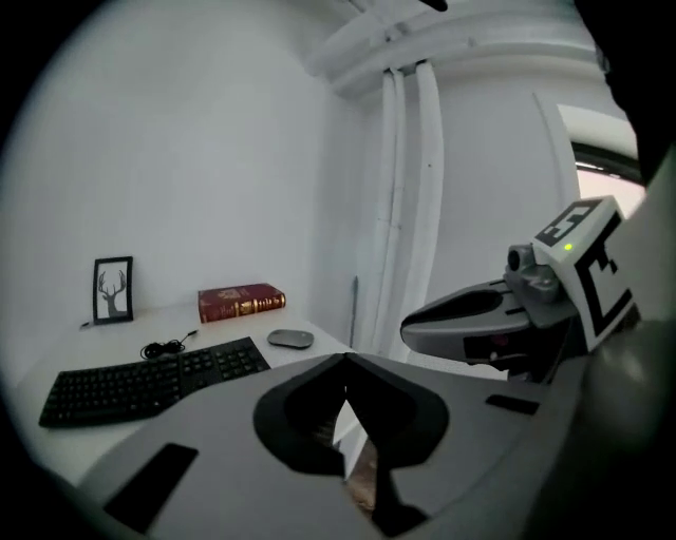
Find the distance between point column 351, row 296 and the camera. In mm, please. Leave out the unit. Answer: 1041
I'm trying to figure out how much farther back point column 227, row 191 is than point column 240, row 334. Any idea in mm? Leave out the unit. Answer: 131
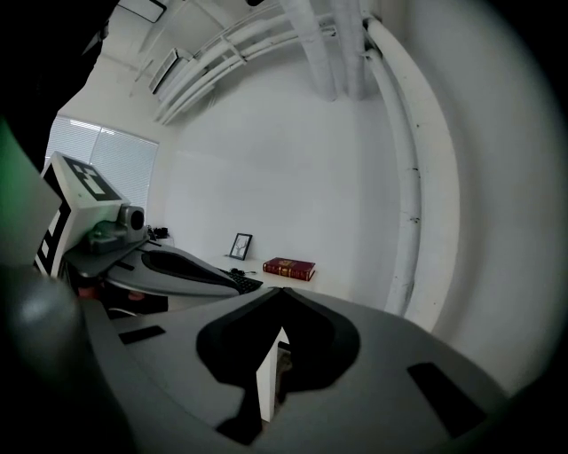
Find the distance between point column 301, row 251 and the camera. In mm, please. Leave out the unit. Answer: 836
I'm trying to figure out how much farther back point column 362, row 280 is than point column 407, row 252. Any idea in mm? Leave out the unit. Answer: 360
